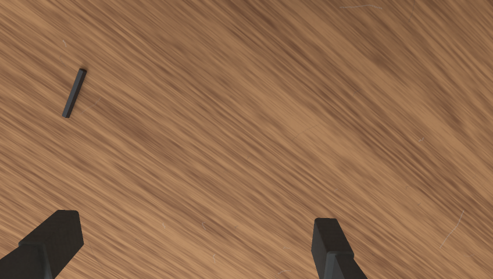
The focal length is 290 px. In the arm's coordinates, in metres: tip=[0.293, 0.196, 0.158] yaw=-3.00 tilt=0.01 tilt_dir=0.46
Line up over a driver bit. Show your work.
Driver bit: pixel (74, 93)
Spot straight below the gripper: (222, 145)
Offset right in the picture ~ -0.093 m
Offset up in the picture ~ 0.033 m
Picture right, in the arm's axes = (cos(yaw), sin(yaw)) = (cos(-3.00), sin(-3.00)) = (-0.990, -0.141)
Picture up, in the arm's axes = (-sin(yaw), cos(yaw)) = (0.141, -0.990)
Move = offset right * picture right + offset up * picture up = -0.093 * (-0.990, -0.141) + 0.033 * (0.141, -0.990) = (0.097, -0.020) m
Target = tip + move = (0.293, 0.196) + (0.097, -0.020) = (0.390, 0.176) m
Distance to move = sqrt(0.097**2 + (-0.020)**2) = 0.099 m
Lined up before moving (within 0.02 m)? 0.099 >= 0.02, so no
